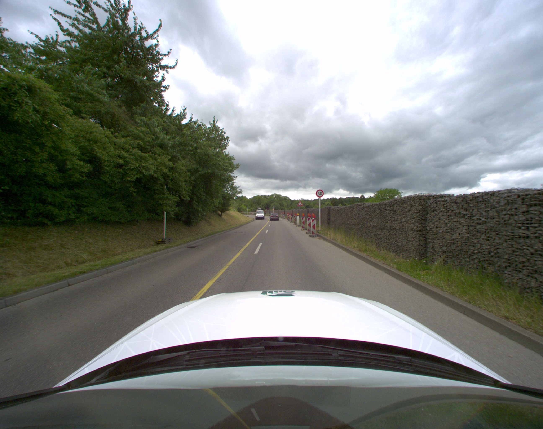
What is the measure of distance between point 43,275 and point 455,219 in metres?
9.54

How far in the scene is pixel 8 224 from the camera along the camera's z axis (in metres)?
5.74

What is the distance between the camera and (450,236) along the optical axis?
481 centimetres

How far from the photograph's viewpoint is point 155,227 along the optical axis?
11867mm

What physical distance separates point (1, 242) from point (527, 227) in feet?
36.6

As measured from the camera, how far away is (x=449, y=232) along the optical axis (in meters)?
4.88

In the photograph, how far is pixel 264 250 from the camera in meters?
8.87

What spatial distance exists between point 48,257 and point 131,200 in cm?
470

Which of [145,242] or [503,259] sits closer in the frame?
[503,259]

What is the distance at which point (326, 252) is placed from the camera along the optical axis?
8.22m

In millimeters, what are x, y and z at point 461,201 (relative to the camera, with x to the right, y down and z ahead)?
(4200, -270, 4590)

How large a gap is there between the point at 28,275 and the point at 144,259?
2.56 metres

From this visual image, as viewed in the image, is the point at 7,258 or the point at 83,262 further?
the point at 83,262

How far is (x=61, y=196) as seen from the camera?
629 cm

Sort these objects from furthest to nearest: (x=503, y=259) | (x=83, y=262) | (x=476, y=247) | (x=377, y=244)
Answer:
(x=377, y=244), (x=83, y=262), (x=476, y=247), (x=503, y=259)

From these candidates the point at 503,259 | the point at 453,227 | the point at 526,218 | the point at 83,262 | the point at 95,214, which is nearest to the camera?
the point at 526,218

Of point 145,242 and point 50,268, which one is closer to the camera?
point 50,268

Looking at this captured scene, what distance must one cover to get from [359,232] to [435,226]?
4.26 meters

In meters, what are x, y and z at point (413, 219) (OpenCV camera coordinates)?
(3.98, 0.18, 5.83)

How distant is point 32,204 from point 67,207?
106cm

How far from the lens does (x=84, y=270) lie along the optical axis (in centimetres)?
506

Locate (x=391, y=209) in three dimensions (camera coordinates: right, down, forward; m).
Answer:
(4.02, -0.11, 7.05)

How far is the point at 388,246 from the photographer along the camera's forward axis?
7.16 m
